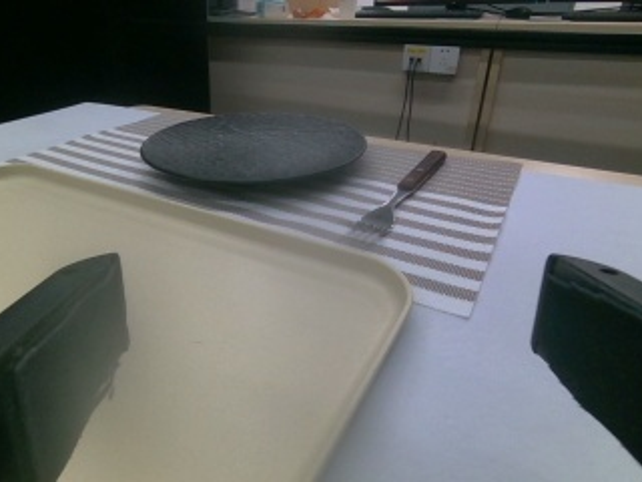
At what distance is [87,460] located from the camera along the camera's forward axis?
144 millimetres

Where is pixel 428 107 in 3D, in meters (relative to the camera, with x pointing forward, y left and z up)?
(1.496, -0.357, 0.449)

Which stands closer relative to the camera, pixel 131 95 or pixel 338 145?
pixel 338 145

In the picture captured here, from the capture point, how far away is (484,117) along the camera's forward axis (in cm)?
146.7

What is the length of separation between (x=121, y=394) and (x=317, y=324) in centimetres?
9.2

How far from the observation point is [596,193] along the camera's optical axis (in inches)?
14.51

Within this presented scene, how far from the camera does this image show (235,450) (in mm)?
151

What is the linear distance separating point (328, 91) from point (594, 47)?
2.613 ft

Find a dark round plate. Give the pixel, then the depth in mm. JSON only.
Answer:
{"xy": [253, 147], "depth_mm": 436}

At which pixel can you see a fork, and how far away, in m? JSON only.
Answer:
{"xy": [396, 201], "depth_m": 0.339}

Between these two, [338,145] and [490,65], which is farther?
[490,65]

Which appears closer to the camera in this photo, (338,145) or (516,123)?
(338,145)

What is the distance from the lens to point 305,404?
170 mm

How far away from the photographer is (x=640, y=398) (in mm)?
73

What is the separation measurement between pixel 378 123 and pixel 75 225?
54.24 inches

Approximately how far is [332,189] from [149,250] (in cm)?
16.0

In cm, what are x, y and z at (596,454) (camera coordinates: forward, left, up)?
(16.1, -9.7, -7.6)

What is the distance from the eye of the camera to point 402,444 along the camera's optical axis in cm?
16.0

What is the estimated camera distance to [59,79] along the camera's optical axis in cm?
89.7
